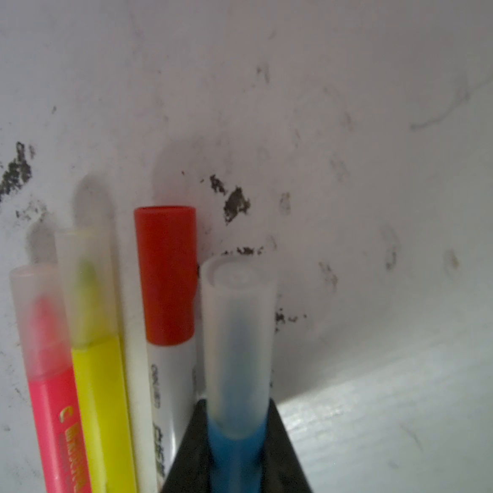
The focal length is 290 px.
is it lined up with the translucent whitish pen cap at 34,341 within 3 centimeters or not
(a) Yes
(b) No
(b) No
